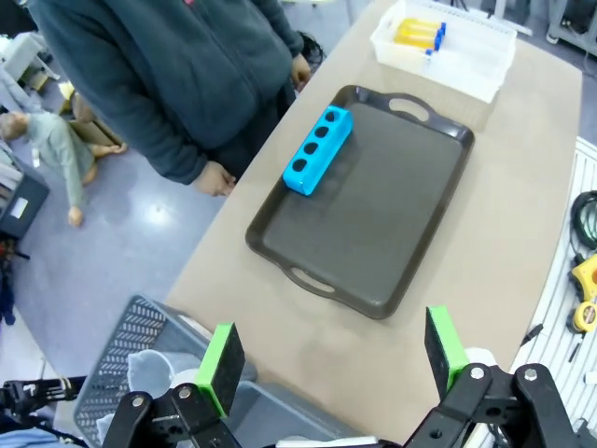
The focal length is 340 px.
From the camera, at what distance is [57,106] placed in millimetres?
2441

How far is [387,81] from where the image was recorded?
2.191 feet

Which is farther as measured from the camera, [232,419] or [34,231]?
[34,231]

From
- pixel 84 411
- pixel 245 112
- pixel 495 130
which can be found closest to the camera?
pixel 84 411

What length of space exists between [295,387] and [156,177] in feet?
5.681

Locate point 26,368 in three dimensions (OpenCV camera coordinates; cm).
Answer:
(-196.7, 99.5, 169.5)

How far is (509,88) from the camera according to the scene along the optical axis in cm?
60.1

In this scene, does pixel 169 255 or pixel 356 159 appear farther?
pixel 169 255

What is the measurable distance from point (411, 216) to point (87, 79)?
60.0 cm

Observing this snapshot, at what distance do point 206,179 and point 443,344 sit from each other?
2.347 feet

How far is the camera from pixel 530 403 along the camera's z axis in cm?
6.7

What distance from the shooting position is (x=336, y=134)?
1.971 feet

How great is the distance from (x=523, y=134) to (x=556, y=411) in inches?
26.58

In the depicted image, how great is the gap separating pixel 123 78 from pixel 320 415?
0.628 meters

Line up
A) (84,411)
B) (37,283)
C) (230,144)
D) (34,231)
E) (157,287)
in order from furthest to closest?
(34,231), (37,283), (157,287), (230,144), (84,411)

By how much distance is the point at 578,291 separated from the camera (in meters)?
0.551

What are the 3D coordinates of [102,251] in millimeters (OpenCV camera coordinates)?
(-1216, 136, 1825)

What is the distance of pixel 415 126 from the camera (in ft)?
2.017

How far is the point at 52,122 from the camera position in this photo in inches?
63.60

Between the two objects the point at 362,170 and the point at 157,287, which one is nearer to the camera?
the point at 362,170

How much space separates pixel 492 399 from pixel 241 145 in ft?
2.561

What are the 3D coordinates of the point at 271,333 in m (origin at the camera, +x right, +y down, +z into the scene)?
(-0.049, 0.176, 0.552)

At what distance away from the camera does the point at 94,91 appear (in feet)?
1.533
